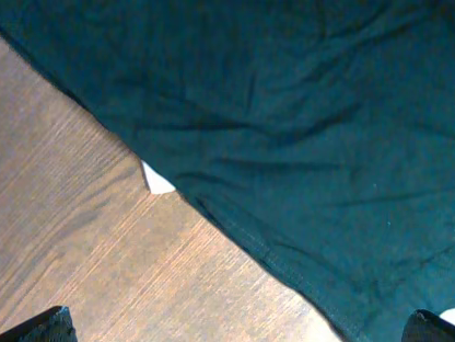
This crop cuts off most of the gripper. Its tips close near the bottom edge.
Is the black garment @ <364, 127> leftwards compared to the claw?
No
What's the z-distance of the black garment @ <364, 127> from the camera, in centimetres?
30.6cm
